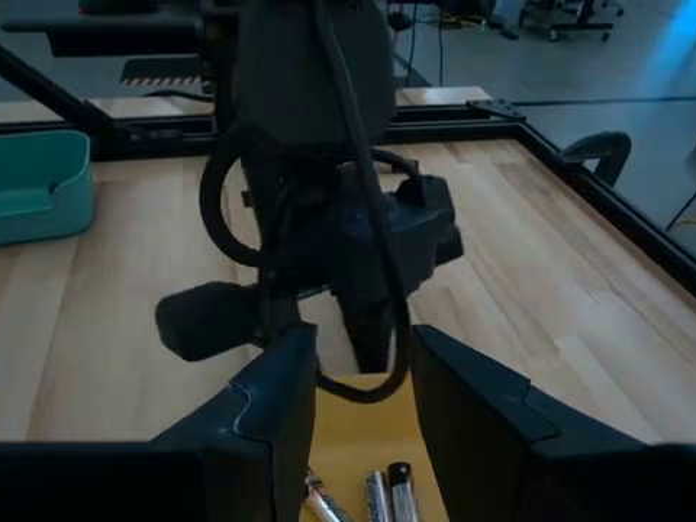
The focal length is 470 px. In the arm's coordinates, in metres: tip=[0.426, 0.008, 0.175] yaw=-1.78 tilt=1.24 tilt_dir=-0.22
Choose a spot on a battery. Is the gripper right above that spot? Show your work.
Battery: pixel (376, 483)
Spot straight below the gripper: below the picture
Error right in the picture: about 0.028 m
Error up in the picture: about 0.052 m
Picture right, in the arm's axes = (cos(yaw), sin(yaw)) = (cos(-1.78), sin(-1.78)) = (-0.208, -0.978)
Picture up, in the arm's axes = (-sin(yaw), cos(yaw)) = (0.978, -0.208)
Move = error right * picture right + error up * picture up = 0.028 * (-0.208, -0.978) + 0.052 * (0.978, -0.208) = (0.045, -0.038) m
Target = tip + move = (0.426, 0.008) + (0.045, -0.038) = (0.471, -0.030) m
Distance to move = sqrt(0.045^2 + (-0.038)^2) = 0.059 m
Lined up (within 0.02 m)? 0.059 >= 0.02, so no
